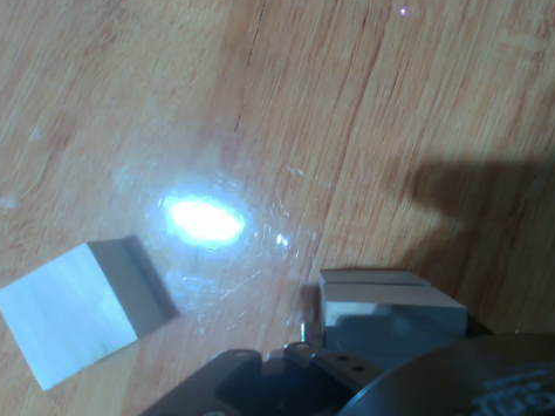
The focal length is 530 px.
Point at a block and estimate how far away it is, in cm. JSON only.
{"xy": [77, 308], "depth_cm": 24.0}
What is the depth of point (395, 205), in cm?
28.8
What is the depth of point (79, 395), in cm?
28.8
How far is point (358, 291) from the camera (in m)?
0.220
